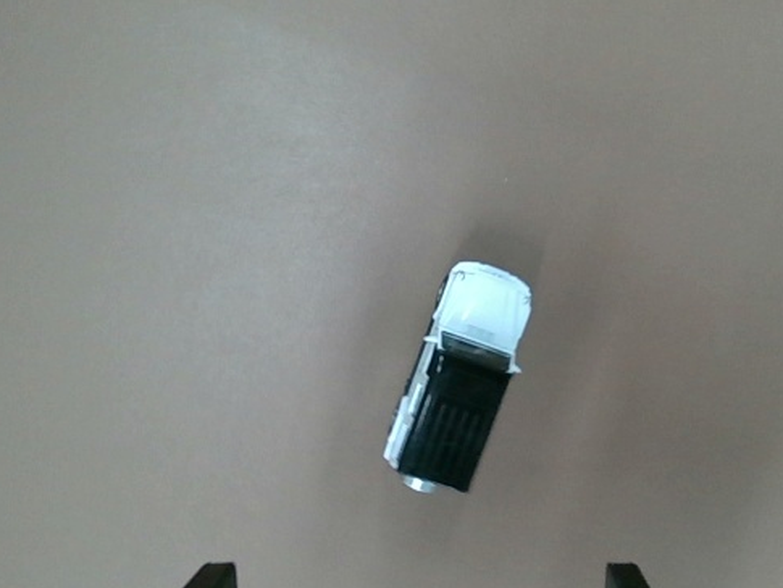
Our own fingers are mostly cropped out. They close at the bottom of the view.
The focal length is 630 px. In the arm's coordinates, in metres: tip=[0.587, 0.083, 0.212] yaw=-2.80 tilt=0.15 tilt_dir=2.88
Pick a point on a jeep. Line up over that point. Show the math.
Jeep: at (460, 380)
Where the gripper would land: (400, 382)
Gap right in the picture ≈ 0.032 m
Gap up in the picture ≈ 0.010 m
Picture right, in the arm's axes = (cos(yaw), sin(yaw)) = (cos(-2.80), sin(-2.80)) = (-0.942, -0.335)
Picture up, in the arm's axes = (-sin(yaw), cos(yaw)) = (0.335, -0.942)
Move = gap right * picture right + gap up * picture up = 0.032 * (-0.942, -0.335) + 0.010 * (0.335, -0.942) = (-0.027, -0.020) m
Goal = tip + move = (0.587, 0.083) + (-0.027, -0.020) = (0.560, 0.063) m
Length of the move = sqrt((-0.027)^2 + (-0.020)^2) = 0.034 m
Lined up before moving (within 0.02 m)? 0.034 >= 0.02, so no
